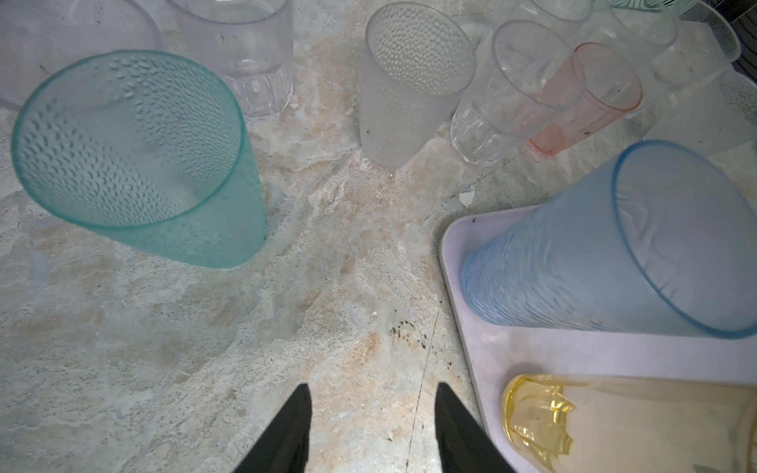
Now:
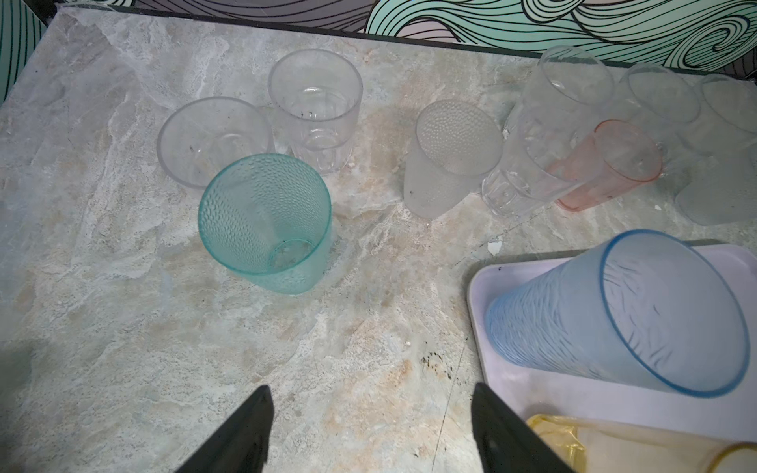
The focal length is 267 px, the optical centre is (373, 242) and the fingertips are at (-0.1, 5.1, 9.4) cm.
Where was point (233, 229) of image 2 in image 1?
[110, 177]
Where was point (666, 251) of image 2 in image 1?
[679, 166]
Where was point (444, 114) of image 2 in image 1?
[403, 25]
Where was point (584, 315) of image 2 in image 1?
[591, 251]
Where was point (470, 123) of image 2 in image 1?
[436, 38]
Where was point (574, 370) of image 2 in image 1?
[568, 323]
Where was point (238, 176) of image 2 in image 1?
[98, 90]
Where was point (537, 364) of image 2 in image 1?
[522, 321]
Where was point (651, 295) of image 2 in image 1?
[653, 226]
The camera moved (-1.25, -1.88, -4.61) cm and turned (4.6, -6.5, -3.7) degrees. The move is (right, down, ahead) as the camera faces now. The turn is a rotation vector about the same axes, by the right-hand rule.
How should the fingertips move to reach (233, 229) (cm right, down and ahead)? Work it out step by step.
Match in image 1: (110, 177)
Lens distortion: small
Without the rotation = (110, 177) rotated by (-4.6, 6.5, 3.7) degrees = (171, 190)
Shift in x = 171 - 233 = -62 px
Pixels from centre = 171 - 373 = -202 px
Depth = (focal length * move right - pixels from centre * move ahead) / shift = (267 * (-1.25) - (-202) * (-4.61)) / (-62) = (-333.75 - 931.22) / (-62) = -1264.97 / (-62) = 20.4 cm
Right of the camera = (x - centre x) * depth / focal length = (233 - 373) * 20.4 / 267 = -10.7 cm
Down from the camera = (y - centre y) * depth / focal length = (229 - 242) * 20.4 / 267 = -1.0 cm
Offset = (right, down, depth) - fingertips = (-10.7, -1.0, 20.4) - (-0.1, 5.1, 9.4) = (-10.6, -6.1, 11.0) cm
Between the fingers? no
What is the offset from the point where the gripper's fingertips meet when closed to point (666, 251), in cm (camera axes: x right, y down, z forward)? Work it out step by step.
Match in image 1: (679, 166)
Lens distortion: small
Without the rotation = (679, 166) rotated by (-4.6, 6.5, 3.7) degrees = (757, 202)
Shift in x = 757 - 666 = 91 px
Pixels from centre = 757 - 373 = 384 px
Depth = (focal length * move right - pixels from centre * move ahead) / shift = (267 * (-1.25) - 384 * (-4.61)) / 91 = (-333.75 - (-1770.24)) / 91 = 1436.49 / 91 = 15.8 cm
Right of the camera ≈ 17.5 cm
Down from the camera ≈ 0.5 cm
Offset = (right, down, depth) - fingertips = (17.5, 0.5, 15.8) - (-0.1, 5.1, 9.4) = (17.6, -4.6, 6.4) cm
Between the fingers? no
